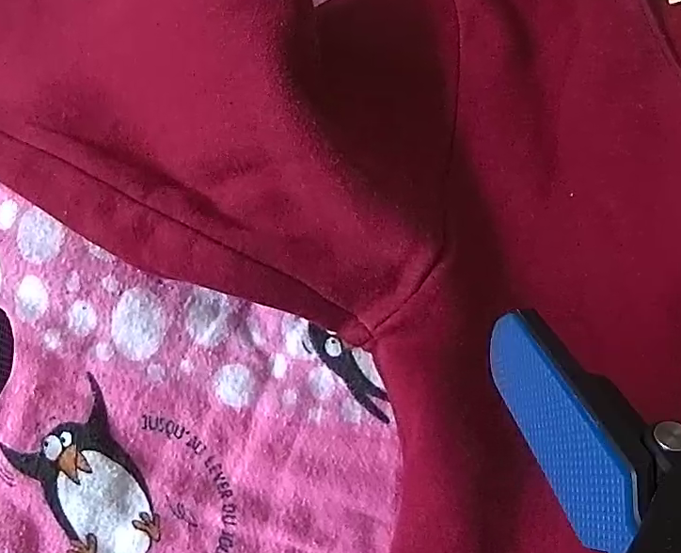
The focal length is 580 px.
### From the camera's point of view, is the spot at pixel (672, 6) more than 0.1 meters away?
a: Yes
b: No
a

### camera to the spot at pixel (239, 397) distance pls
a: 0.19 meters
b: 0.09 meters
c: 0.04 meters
a

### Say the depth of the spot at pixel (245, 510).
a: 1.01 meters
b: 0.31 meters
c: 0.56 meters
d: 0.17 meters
d

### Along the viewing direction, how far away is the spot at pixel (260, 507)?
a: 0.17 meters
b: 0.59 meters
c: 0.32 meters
a

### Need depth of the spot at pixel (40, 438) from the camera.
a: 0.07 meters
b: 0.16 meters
b

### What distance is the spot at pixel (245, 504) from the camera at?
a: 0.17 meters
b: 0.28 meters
a

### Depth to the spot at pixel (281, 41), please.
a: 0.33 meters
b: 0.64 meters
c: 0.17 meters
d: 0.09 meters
c

